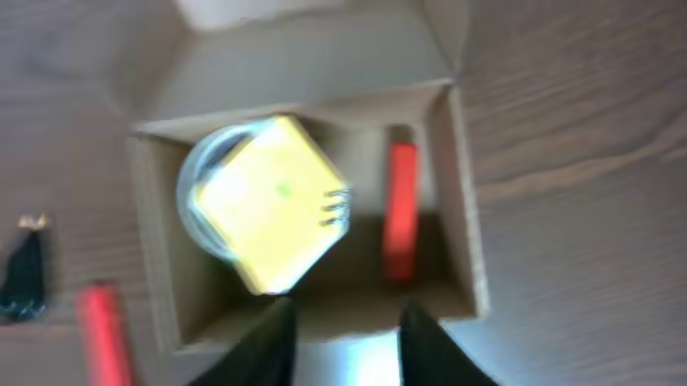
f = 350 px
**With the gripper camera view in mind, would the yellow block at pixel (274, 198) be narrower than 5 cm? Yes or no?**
no

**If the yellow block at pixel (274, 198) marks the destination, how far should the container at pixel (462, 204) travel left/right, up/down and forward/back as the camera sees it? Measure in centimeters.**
left by 11.5 cm, up by 0.3 cm, back by 0.2 cm

